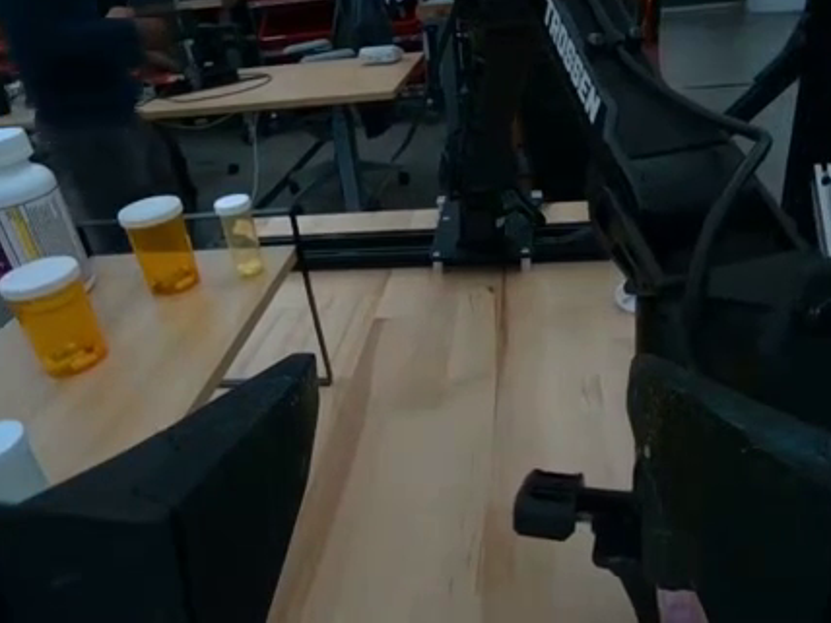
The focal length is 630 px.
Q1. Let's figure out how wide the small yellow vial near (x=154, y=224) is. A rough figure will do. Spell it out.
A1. four centimetres

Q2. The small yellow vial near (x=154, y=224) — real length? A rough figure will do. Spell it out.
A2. eight centimetres

